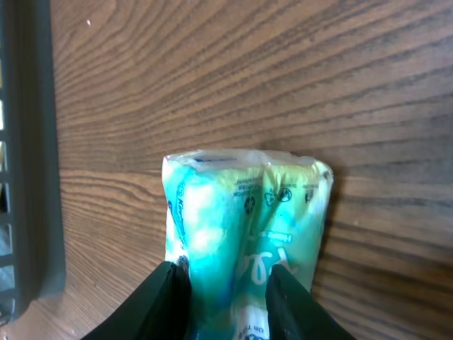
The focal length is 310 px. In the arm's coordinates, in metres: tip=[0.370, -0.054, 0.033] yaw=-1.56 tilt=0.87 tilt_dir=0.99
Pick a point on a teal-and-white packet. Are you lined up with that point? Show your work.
Teal-and-white packet: at (244, 212)
Where the gripper would land if it went straight down: (219, 279)
Error right in the picture ≈ 0.014 m
Error up in the picture ≈ 0.023 m
Picture right, in the arm's axes = (cos(yaw), sin(yaw)) = (cos(-1.56), sin(-1.56)) = (0.011, -1.000)
Picture up, in the arm's axes = (-sin(yaw), cos(yaw)) = (1.000, 0.011)
Move = error right · picture right + error up · picture up = 0.014 · (0.011, -1.000) + 0.023 · (1.000, 0.011) = (0.023, -0.014) m
Goal = tip + move = (0.370, -0.054) + (0.023, -0.014) = (0.393, -0.068) m
Length of the move = √(0.023² + (-0.014)²) = 0.027 m
Lined up (within 0.02 m)? 0.027 ≥ 0.02, so no
